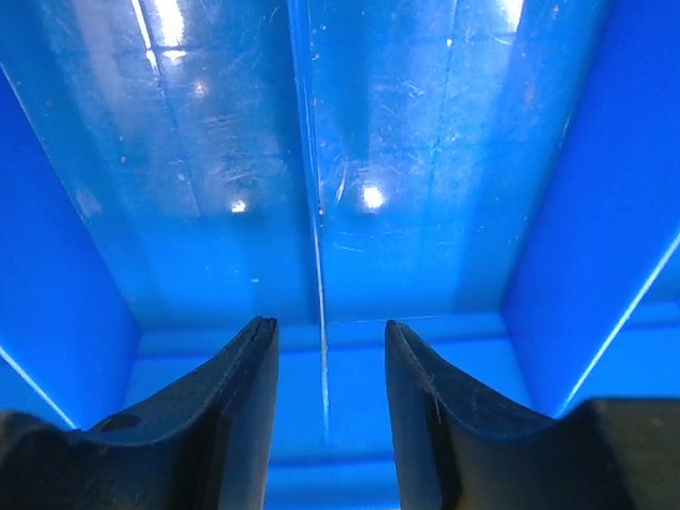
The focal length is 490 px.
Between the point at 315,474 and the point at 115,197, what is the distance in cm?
11.7

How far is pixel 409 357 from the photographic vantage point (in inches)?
4.17

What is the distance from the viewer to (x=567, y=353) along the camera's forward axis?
0.16 m

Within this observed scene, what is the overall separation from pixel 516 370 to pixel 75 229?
173 mm

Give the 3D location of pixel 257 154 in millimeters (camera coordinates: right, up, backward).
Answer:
(-26, 31, -155)

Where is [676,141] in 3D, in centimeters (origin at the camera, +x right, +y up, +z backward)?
(7.4, 2.5, -10.6)

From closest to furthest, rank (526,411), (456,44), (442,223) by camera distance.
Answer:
1. (526,411)
2. (456,44)
3. (442,223)

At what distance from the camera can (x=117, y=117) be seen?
0.471 ft

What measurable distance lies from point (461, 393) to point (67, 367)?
12.9 cm

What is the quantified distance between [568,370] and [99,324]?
164 millimetres

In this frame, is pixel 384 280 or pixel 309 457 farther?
pixel 384 280

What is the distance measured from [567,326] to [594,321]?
0.054ft

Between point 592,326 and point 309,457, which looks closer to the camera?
point 592,326

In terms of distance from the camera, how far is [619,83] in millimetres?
124

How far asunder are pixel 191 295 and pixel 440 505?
153 mm

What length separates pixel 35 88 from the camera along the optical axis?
0.14 meters

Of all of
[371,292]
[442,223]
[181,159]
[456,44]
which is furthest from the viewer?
[371,292]

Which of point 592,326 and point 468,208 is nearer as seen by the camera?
point 592,326

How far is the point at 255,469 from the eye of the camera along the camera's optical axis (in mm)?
103

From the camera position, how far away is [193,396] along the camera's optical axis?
8.4 centimetres

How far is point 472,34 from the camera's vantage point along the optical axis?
0.13 m

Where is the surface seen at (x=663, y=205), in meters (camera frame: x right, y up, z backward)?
(0.074, 0.011, -0.111)

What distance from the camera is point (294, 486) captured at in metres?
0.17
